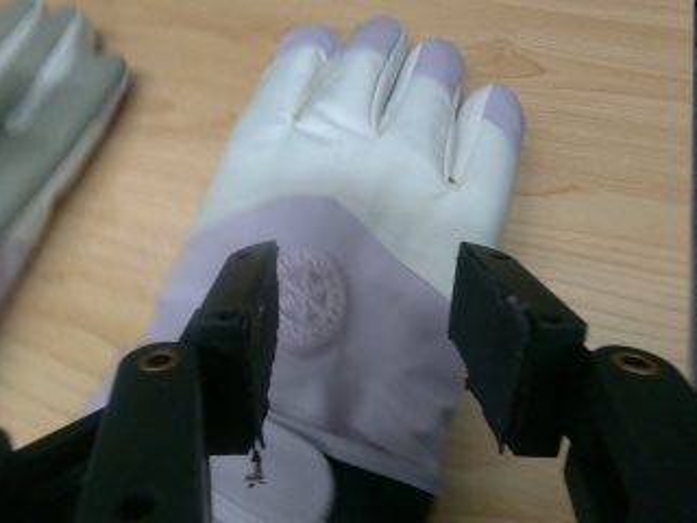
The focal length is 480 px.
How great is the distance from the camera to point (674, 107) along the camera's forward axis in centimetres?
21.0

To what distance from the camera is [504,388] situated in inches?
3.13

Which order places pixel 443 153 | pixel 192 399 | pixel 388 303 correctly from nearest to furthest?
pixel 192 399
pixel 388 303
pixel 443 153

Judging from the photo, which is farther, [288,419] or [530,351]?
[288,419]

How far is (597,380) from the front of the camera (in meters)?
0.067

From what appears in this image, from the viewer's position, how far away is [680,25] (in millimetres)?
232

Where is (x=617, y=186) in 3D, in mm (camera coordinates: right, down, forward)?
(106, -30, 194)

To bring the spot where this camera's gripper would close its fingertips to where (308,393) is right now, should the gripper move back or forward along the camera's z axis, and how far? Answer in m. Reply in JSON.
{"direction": "forward", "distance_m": 0.025}

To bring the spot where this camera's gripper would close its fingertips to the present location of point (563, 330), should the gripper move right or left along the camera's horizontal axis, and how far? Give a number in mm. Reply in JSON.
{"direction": "right", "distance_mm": 30}

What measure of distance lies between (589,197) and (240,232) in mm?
136

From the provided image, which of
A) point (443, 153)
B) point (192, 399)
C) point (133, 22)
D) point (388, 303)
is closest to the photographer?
point (192, 399)

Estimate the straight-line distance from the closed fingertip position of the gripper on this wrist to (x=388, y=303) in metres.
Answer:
0.043

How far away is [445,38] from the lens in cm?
23.4

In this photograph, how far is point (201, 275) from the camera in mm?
165

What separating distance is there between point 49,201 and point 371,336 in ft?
0.460

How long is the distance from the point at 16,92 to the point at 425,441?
218 millimetres

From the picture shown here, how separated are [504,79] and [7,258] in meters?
0.221

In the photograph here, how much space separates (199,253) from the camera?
169mm

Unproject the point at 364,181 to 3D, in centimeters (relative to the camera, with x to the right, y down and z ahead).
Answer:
(0.6, -2.9, 17.1)

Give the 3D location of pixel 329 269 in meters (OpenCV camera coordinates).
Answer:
(-0.006, 0.003, 0.158)

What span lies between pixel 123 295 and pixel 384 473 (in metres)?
0.118

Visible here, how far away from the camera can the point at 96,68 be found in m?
0.206

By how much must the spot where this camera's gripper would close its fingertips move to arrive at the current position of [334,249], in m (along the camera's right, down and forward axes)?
(-0.007, -0.011, 0.048)

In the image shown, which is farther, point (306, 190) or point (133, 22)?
point (133, 22)

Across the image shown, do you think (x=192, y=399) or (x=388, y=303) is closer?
(x=192, y=399)

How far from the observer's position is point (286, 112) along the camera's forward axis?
0.184 metres

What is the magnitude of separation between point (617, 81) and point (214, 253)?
19.2cm
